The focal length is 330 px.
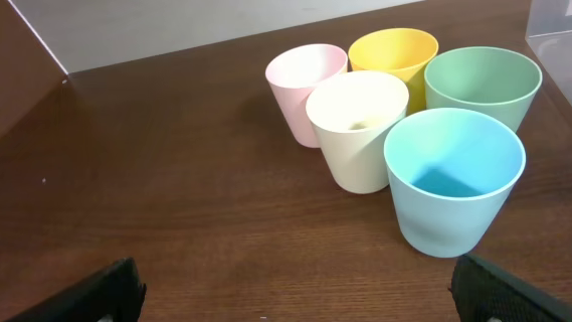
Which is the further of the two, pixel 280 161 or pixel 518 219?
pixel 280 161

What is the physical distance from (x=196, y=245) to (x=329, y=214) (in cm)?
12.0

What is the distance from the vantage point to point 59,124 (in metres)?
0.533

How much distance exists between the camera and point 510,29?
0.407 meters

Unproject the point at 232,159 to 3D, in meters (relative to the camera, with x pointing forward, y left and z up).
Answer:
(0.364, 0.058, 0.002)

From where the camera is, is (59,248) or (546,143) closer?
(546,143)

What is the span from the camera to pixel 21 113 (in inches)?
23.30

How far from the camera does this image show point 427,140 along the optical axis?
0.227 meters

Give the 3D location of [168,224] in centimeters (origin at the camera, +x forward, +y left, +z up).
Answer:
(31.9, 11.2, -6.1)

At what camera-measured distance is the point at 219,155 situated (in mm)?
374

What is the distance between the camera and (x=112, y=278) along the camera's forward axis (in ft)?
0.275

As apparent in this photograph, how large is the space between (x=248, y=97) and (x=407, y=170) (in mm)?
269

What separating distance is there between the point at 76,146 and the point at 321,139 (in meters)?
0.389

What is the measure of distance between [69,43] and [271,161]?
56.0 centimetres

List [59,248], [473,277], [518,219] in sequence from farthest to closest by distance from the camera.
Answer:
[59,248], [518,219], [473,277]

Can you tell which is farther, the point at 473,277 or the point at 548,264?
the point at 548,264

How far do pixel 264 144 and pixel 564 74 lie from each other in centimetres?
30.9

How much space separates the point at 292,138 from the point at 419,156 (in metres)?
0.158

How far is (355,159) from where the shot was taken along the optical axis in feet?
0.804

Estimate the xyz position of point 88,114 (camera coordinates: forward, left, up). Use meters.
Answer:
(0.535, 0.315, 0.075)

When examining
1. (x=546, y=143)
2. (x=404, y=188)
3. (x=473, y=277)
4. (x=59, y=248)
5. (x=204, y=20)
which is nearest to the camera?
(x=473, y=277)

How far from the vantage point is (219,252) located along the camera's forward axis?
280 mm

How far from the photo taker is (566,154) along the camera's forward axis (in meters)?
0.258
